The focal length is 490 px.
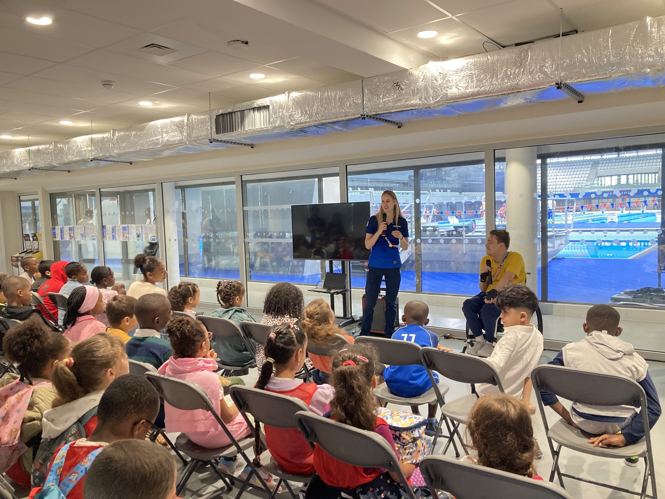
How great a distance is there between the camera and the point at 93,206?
10.3 m

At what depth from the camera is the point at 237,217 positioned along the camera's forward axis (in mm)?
8055

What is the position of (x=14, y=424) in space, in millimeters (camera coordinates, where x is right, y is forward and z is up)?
(-1348, 2059, -742)

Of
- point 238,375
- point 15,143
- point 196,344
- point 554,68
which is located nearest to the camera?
point 196,344

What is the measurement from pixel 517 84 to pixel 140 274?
8160mm

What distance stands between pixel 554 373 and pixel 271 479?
1603 millimetres

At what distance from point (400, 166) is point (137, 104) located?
10.9ft

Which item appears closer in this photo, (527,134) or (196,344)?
(196,344)

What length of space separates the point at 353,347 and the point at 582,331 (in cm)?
414

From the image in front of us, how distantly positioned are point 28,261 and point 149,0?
222 inches

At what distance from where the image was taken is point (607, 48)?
11.2 ft

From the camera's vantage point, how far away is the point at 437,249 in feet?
20.0

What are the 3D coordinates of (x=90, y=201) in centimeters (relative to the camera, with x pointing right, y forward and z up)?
(-516, 1034, 102)

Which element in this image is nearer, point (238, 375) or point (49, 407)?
point (49, 407)

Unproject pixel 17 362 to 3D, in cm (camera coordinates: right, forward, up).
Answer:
(-150, 231, -54)

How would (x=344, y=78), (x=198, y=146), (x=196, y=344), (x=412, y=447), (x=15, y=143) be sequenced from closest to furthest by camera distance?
1. (x=412, y=447)
2. (x=196, y=344)
3. (x=344, y=78)
4. (x=198, y=146)
5. (x=15, y=143)

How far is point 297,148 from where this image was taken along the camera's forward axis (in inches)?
242

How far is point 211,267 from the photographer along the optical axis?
338 inches

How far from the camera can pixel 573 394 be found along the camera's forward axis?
225cm

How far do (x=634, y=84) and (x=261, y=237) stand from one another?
551 centimetres

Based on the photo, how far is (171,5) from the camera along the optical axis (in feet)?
9.25

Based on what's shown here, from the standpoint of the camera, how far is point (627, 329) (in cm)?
493

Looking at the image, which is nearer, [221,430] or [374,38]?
[221,430]
